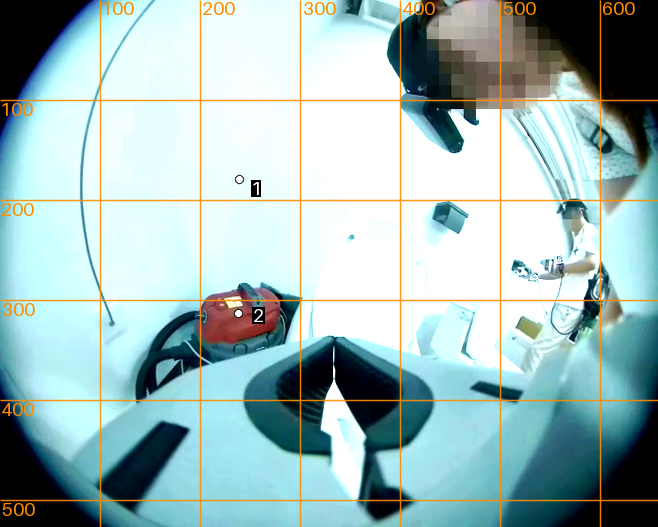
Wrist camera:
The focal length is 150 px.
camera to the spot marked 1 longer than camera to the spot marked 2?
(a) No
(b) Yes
(b)
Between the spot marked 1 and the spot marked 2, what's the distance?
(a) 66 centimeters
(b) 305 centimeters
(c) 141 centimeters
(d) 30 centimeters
(a)
